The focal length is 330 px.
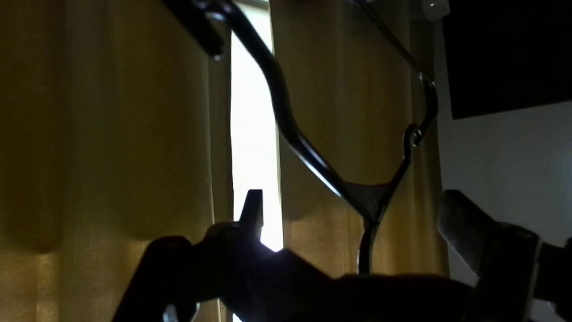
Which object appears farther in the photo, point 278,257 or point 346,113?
point 346,113

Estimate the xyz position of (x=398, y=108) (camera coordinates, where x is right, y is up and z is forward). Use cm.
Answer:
(48.1, 23.5, 142.9)

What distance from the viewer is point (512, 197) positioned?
1.589 metres

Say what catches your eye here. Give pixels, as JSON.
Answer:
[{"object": "thin dark hanger", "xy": [309, 154]}]

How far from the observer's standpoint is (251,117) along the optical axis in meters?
1.168

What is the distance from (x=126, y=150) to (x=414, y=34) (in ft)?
4.472

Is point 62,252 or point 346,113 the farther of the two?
point 346,113

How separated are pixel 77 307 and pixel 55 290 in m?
0.073

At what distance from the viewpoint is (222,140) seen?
106.5 cm

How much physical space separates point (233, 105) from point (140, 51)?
32.6 cm

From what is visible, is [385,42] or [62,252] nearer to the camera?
[62,252]

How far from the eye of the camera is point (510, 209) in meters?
1.601

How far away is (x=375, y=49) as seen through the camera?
1.458 meters

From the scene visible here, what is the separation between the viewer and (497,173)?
5.337ft

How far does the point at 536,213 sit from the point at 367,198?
176.2 centimetres

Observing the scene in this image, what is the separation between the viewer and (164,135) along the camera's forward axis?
98.7 cm

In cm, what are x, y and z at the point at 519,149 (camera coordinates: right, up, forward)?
(109.7, 6.3, 156.2)

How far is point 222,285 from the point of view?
0.116 m
